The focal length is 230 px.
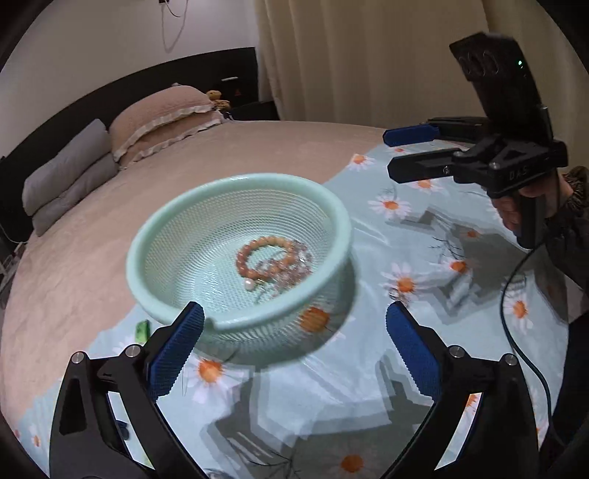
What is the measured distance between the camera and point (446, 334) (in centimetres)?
15.8

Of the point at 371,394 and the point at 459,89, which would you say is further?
the point at 459,89

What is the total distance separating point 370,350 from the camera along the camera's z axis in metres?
0.168

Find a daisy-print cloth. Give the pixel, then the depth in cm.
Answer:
[368, 387], 14.2 cm

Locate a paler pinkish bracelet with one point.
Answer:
(290, 271)

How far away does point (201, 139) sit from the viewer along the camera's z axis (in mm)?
901

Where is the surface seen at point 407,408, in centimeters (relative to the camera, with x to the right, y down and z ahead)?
(8.6, 12.7, 12.0)

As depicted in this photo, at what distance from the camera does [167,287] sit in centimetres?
20.5

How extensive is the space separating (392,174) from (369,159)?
0.978ft

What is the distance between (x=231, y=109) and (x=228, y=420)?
1.660m

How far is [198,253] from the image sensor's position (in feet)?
0.882

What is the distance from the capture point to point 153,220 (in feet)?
0.695

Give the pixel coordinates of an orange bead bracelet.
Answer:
(261, 258)

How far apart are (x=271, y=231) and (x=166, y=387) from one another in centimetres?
24.2

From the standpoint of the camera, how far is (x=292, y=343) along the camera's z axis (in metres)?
0.180

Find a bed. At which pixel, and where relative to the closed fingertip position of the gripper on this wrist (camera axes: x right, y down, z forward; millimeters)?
(257, 155), offset (-95, -255, 427)

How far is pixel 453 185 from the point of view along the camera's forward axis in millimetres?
323

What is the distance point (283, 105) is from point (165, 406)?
5.662 feet

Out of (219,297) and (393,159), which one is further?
(219,297)

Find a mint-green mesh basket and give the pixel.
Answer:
(205,236)

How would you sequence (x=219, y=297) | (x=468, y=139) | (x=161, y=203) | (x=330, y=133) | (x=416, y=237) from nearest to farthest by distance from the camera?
(x=468, y=139)
(x=219, y=297)
(x=416, y=237)
(x=161, y=203)
(x=330, y=133)

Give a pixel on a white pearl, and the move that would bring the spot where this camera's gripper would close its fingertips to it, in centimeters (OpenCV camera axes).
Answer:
(250, 285), offset (-4.6, 1.3, 10.2)

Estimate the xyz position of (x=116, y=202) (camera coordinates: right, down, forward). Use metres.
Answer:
(-0.541, -0.115, 0.527)
